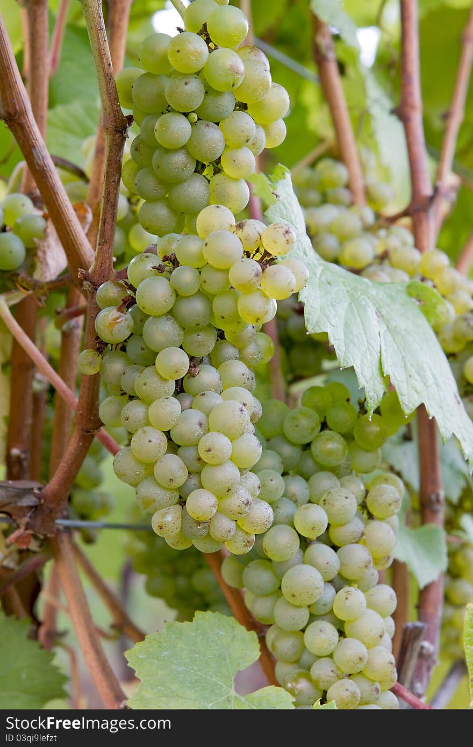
(1) Looking at this photo, would you say pixel [431, 608] is nearer to the camera than the grape leaf located at [199, 667]? Format: JSON
Solution: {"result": false}
(2) Farther one, the grape bunch located at [195, 373] or pixel [23, 259]? Format: JSON
Solution: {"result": "pixel [23, 259]"}
(3) Estimate the true distance between the grape leaf located at [199, 667] and the grape bunch located at [195, 373]. Use cm. Format: JSON
Solution: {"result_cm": 14.0}
